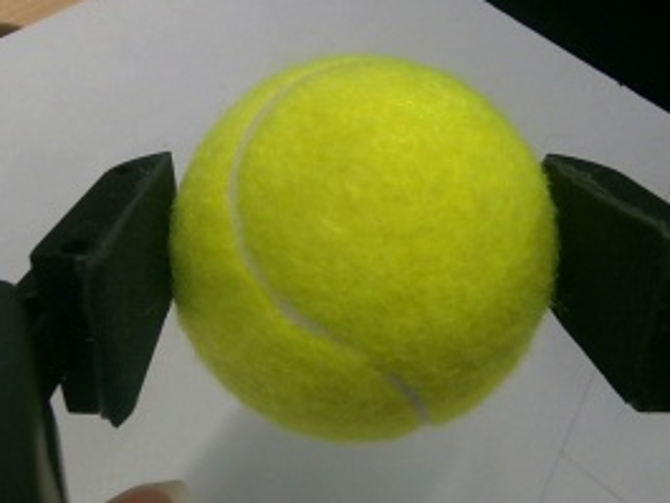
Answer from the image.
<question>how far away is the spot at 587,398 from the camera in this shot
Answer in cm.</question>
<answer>22.5 centimeters.</answer>
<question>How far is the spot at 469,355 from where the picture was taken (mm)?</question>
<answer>90 millimeters.</answer>
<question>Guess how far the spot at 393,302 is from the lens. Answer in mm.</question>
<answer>85 millimeters.</answer>
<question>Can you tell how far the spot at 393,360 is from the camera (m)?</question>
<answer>0.087 meters.</answer>
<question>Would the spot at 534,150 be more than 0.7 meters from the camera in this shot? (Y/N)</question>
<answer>N.</answer>
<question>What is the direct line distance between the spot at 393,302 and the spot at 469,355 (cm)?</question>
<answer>1.6 centimeters.</answer>
